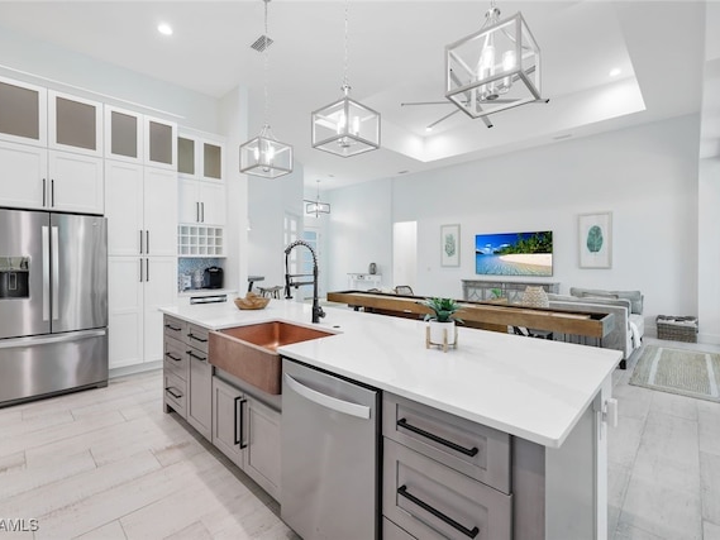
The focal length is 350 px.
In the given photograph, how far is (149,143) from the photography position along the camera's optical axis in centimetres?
396

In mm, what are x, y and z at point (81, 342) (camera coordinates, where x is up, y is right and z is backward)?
(-697, -2685, -3355)

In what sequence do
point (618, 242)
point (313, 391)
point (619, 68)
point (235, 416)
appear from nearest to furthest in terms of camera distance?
point (313, 391), point (235, 416), point (619, 68), point (618, 242)

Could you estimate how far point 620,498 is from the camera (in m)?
1.96

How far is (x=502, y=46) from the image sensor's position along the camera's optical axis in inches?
164

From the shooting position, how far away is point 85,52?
3.84 meters

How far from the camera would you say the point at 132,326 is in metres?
3.83

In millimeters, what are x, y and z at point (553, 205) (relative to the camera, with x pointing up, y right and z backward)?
(1207, 3625, -6625)

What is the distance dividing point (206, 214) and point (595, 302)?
201 inches

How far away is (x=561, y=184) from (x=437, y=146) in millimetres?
2508

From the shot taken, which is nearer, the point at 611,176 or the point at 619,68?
the point at 619,68

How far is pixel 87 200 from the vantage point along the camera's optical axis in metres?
3.52

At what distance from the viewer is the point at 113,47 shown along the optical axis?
3743mm

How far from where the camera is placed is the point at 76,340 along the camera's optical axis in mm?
3321

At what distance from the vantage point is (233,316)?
250cm

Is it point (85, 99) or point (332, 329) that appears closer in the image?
point (332, 329)

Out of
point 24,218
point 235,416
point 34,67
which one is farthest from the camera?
point 34,67

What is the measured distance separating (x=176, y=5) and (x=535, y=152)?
20.4 feet

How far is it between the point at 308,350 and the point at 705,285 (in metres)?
6.42

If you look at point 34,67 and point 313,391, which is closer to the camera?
point 313,391

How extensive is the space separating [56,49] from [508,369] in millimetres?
5258

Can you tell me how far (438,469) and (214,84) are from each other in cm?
508

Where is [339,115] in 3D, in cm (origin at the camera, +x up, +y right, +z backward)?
(95, -12, -216)
